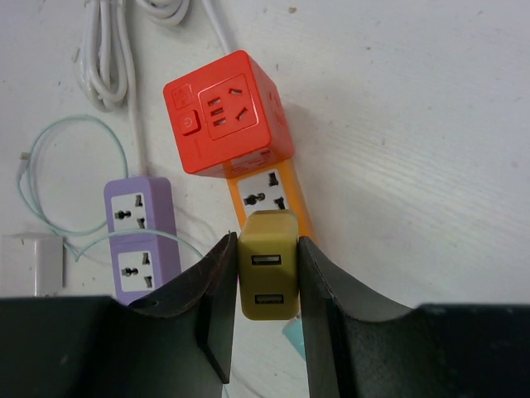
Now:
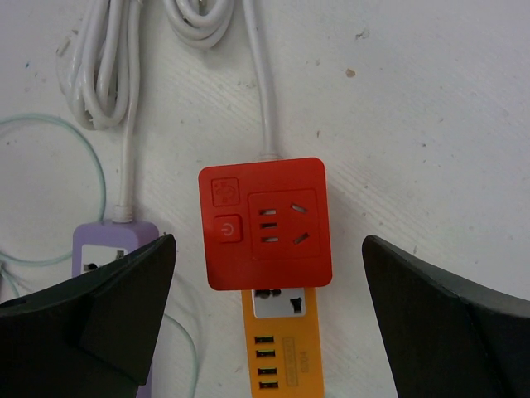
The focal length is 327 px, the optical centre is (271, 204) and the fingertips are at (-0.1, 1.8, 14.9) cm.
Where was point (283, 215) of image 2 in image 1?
[225, 100]
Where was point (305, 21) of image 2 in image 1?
out of view
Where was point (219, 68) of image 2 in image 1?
[191, 40]
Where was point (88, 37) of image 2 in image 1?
[88, 39]
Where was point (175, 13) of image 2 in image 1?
[144, 1]
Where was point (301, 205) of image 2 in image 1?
[237, 88]
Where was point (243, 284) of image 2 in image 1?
[208, 163]
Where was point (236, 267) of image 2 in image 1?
[200, 150]
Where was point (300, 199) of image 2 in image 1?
[235, 84]
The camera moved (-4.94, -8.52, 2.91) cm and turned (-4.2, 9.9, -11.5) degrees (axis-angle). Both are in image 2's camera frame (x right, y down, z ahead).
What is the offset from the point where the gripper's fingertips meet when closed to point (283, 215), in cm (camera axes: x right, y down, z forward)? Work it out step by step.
Match in image 1: (225, 100)
Lens distortion: small
Corrected for the turn = (225, 100) rotated by (4.2, -9.9, 11.5) degrees = (190, 55)
Disparity in y = 55 - 215 = -160 px
Pixels from centre = 55 - 204 = -149 px
Depth = (focal length * move down - pixels from centre * move ahead) / disparity = (327 * (-8.52) - (-149) * 2.91) / (-160) = (-2786.04 - (-433.59)) / (-160) = -2352.45 / (-160) = 14.7 cm
Right of the camera = (x - centre x) * depth / focal length = (283 - 271) * 14.7 / 327 = 0.5 cm
Down from the camera = (y - centre y) * depth / focal length = (215 - 204) * 14.7 / 327 = 0.5 cm
Offset = (right, down, depth) - fingertips = (0.5, 0.5, 14.7) - (-0.1, 1.8, 14.9) = (0.6, -1.3, -0.2) cm
Between the fingers? maybe
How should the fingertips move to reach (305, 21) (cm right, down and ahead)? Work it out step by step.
Match in image 1: out of view, so can't triangulate
Depth ≈ 22.8 cm
Right of the camera = (x - centre x) * depth / focal length = (305 - 271) * 22.8 / 327 = 2.4 cm
Down from the camera = (y - centre y) * depth / focal length = (21 - 204) * 22.8 / 327 = -12.8 cm
Offset = (right, down, depth) - fingertips = (2.4, -12.8, 22.8) - (-0.1, 1.8, 14.9) = (2.5, -14.6, 7.9) cm
Between the fingers? no
